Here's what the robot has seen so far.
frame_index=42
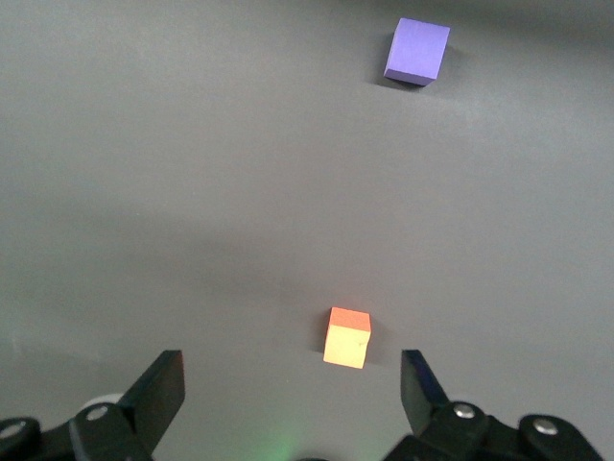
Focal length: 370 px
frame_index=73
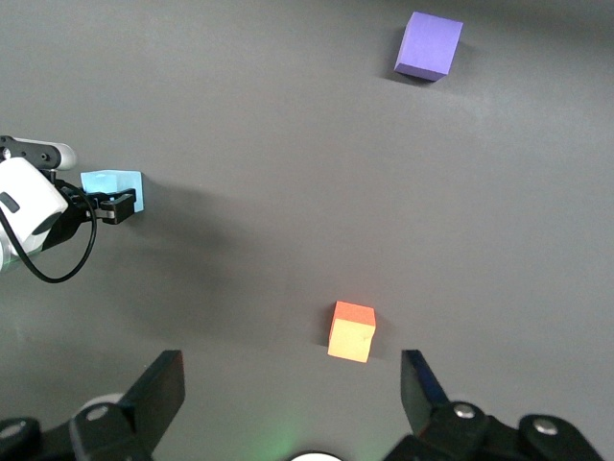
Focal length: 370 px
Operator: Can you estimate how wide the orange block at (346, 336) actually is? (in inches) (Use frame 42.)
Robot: About 2.5 inches.
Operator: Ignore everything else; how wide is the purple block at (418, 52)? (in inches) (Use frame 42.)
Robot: About 2.6 inches.
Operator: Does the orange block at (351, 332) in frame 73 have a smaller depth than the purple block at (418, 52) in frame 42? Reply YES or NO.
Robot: NO.
